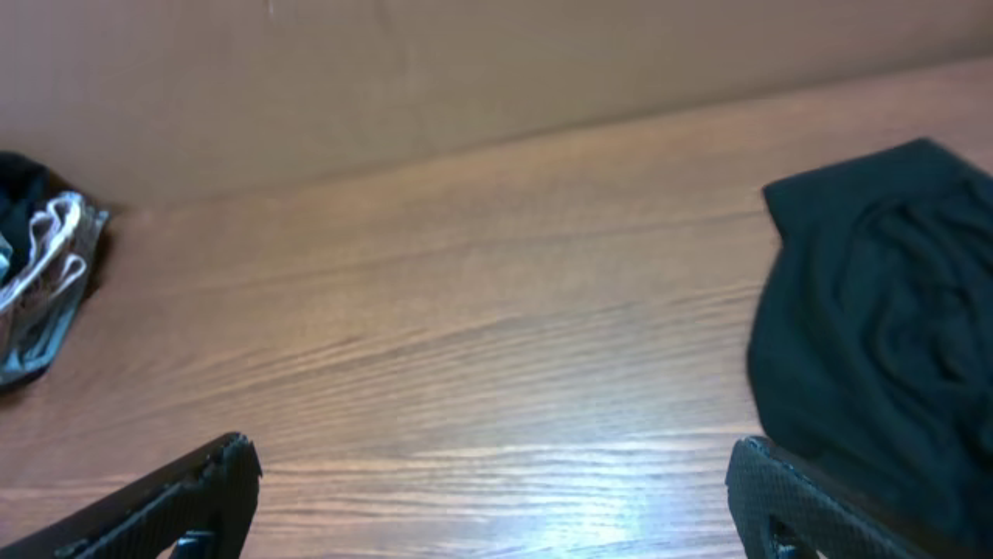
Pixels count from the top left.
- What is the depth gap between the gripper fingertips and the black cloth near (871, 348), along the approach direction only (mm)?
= 248
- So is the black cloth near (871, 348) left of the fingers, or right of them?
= right
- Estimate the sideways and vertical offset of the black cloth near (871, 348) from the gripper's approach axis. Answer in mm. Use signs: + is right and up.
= [283, -133]
